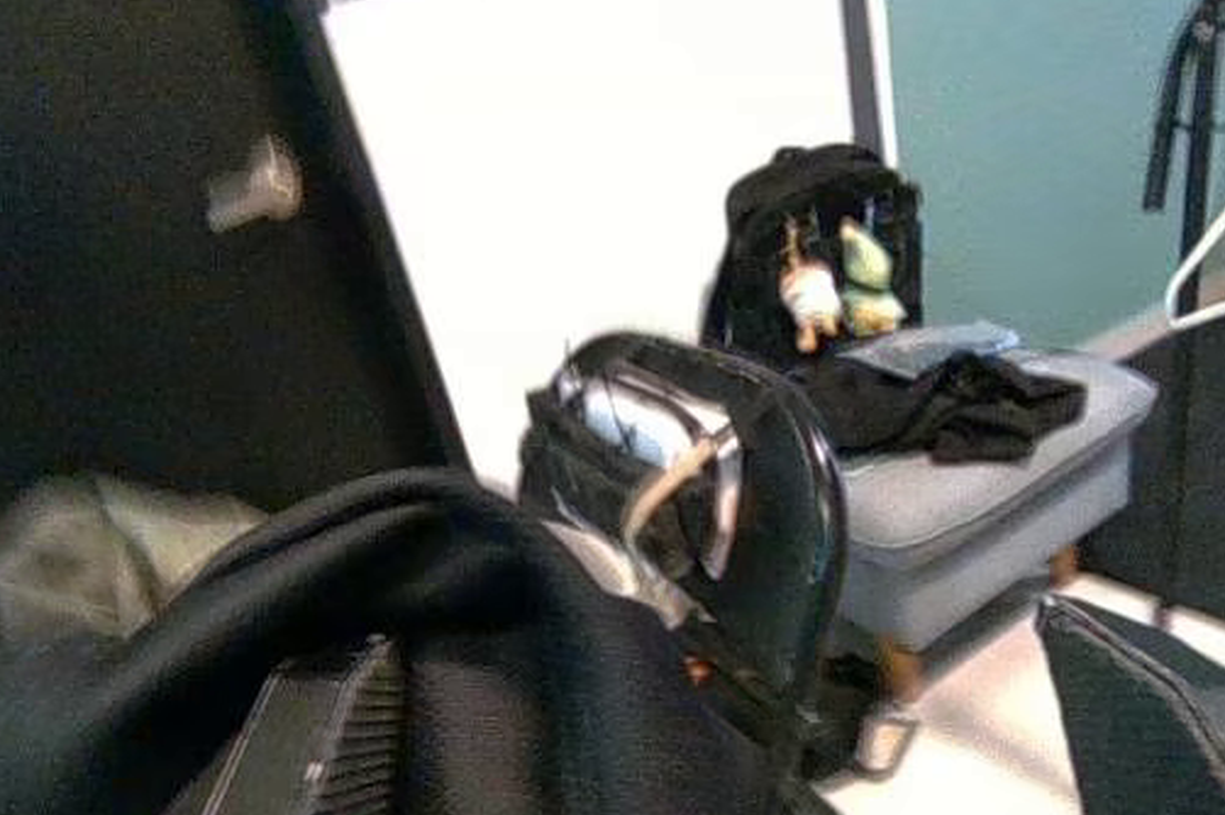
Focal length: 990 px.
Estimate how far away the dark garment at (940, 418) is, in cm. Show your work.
True size ≈ 11.1 cm
Edges: (938, 368), (942, 463)
Size in pixels = √((942 - 938)² + (463 - 368)²) = 95 px
Distance = focal length · true size / size in pixels = 990 · 11.1 / 95 = 115.7 cm
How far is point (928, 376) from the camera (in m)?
1.154
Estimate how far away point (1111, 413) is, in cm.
118.9
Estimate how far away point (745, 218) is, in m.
1.274
